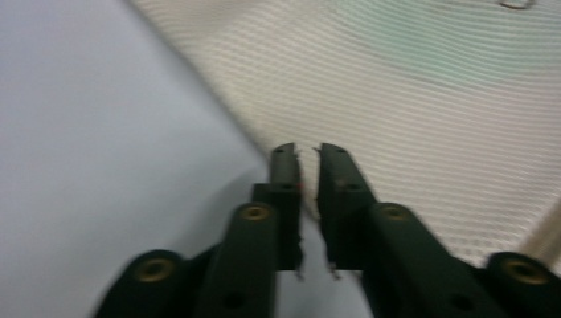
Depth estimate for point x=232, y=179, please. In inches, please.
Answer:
About 5.1 inches
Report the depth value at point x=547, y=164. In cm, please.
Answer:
About 14.6 centimetres
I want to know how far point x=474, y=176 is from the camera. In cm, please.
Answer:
About 13.9 centimetres
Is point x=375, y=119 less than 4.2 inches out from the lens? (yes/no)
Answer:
No
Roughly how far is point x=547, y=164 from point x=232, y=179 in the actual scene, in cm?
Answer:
About 15.9 centimetres
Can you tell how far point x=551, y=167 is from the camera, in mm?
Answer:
About 145 millimetres
